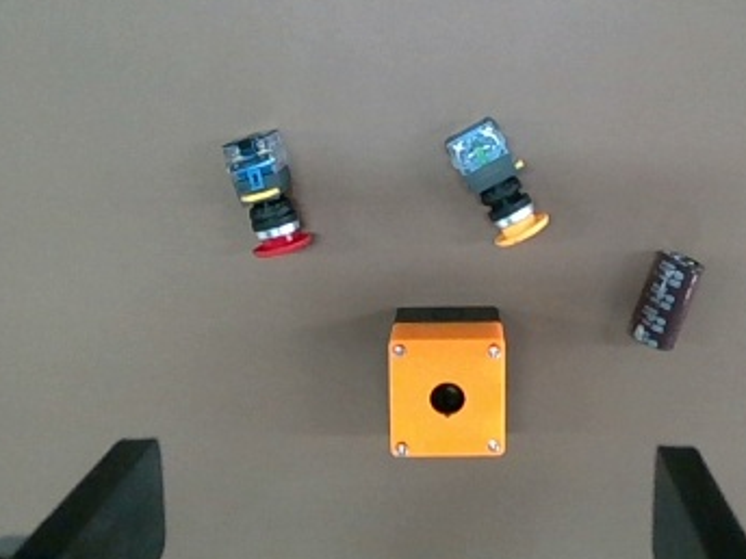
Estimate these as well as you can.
### Is the orange box at [445, 347] more than 3.6 in wide, edge to edge? (Y/N)
N

### I want to know how far the orange box at [445, 347] is from the camera. Roughly is fine. Answer in a sentence.
Its depth is about 20 in.

